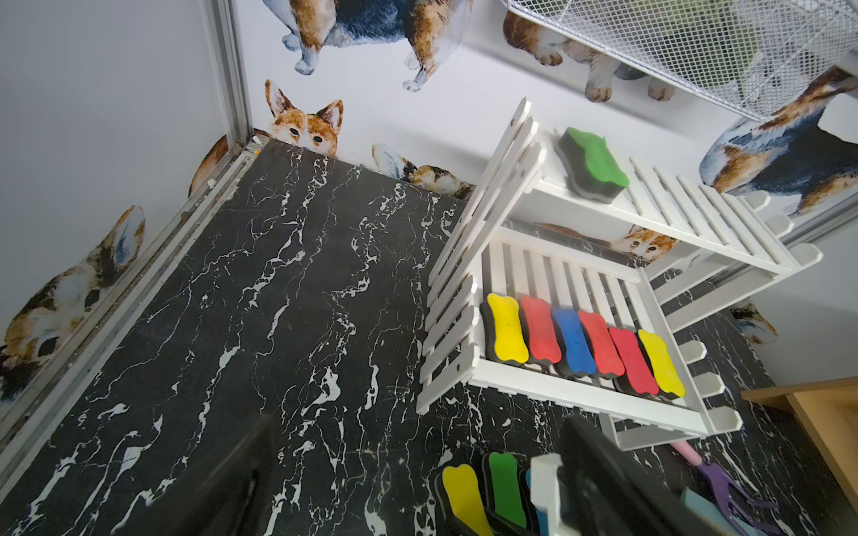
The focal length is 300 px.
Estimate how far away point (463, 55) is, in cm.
48.4
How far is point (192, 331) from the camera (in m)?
0.36
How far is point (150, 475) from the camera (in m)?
0.28
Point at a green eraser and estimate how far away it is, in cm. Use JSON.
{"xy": [597, 177], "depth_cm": 22.7}
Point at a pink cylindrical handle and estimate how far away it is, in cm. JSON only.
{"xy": [692, 460], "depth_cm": 44.6}
